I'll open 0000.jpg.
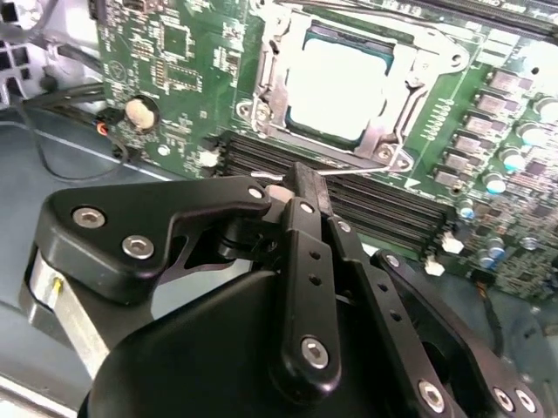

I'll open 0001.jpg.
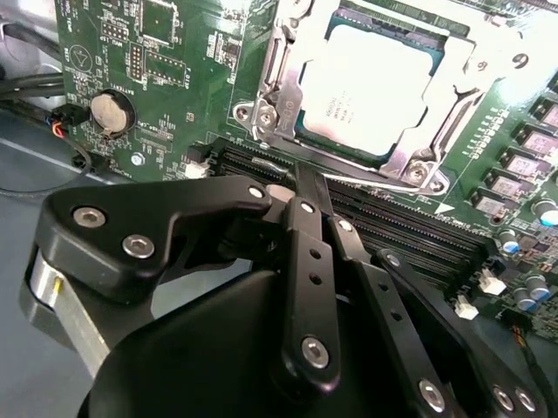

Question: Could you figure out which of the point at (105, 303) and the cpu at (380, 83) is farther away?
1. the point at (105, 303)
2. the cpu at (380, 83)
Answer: 2

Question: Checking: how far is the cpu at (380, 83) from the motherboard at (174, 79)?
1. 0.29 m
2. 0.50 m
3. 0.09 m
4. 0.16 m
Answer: 3

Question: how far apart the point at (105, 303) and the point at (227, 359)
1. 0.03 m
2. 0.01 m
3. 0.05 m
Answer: 1

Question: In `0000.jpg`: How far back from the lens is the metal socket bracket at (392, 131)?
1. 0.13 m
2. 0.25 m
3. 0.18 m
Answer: 3

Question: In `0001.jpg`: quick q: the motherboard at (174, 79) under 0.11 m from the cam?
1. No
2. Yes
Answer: 1

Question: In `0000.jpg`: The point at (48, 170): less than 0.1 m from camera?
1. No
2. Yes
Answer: 1

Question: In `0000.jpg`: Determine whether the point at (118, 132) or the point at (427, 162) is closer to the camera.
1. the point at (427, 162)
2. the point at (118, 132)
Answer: 1

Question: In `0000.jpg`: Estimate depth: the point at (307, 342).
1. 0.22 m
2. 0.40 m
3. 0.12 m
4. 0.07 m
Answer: 4

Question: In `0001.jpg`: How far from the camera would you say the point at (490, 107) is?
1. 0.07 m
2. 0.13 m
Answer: 2

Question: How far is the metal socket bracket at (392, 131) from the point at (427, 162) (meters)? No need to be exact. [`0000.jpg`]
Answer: 0.03 m

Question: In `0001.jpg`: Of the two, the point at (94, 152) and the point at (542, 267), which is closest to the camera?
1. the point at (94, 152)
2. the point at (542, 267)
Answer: 2

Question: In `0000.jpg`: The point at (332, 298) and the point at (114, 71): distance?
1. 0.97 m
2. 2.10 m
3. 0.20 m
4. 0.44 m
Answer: 3

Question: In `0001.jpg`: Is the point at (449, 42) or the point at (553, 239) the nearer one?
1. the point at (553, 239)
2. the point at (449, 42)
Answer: 2

